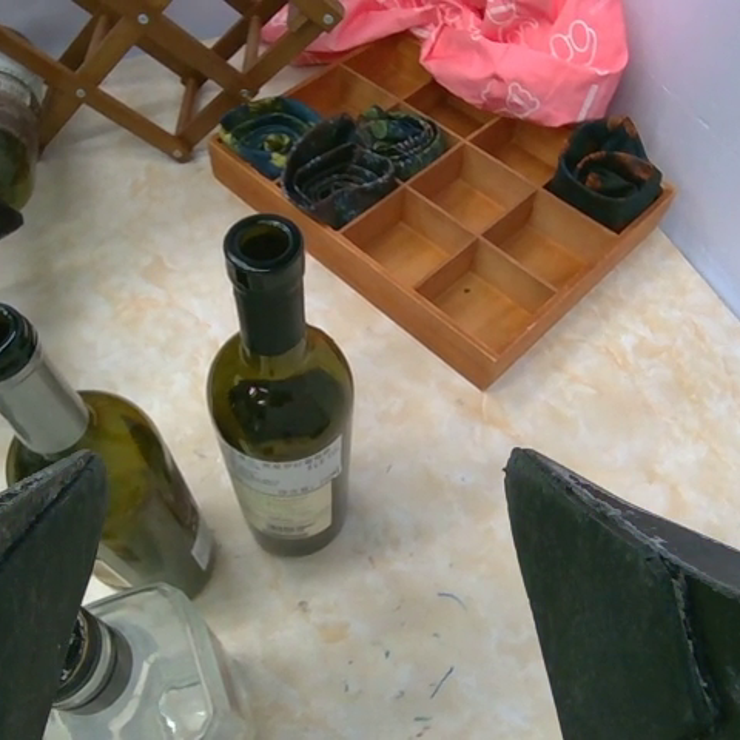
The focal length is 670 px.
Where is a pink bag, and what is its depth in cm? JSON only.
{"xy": [526, 54], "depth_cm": 58.7}
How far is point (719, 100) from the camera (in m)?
0.549
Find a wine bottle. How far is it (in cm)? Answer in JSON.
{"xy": [281, 386], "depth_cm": 30.6}
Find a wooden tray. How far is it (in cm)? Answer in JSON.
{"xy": [470, 255], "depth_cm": 57.4}
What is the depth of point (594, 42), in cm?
57.2
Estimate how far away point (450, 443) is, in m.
0.520
